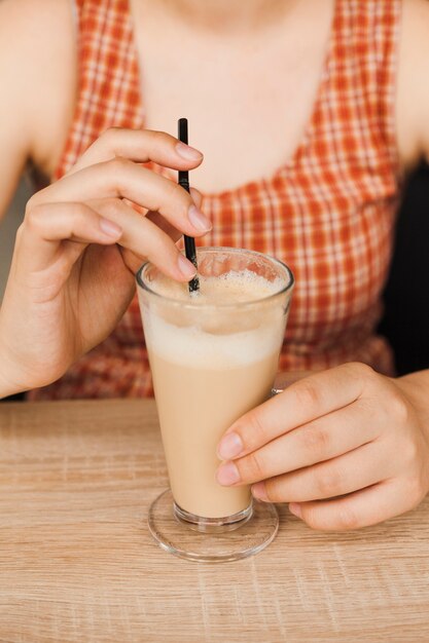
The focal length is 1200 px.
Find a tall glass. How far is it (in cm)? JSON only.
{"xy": [211, 395], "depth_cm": 61.4}
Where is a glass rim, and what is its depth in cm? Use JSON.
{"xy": [222, 305], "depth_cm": 58.5}
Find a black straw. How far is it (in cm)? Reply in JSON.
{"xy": [185, 186], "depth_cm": 64.4}
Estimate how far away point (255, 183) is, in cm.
88.3
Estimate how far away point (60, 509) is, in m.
0.663
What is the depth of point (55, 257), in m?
0.644
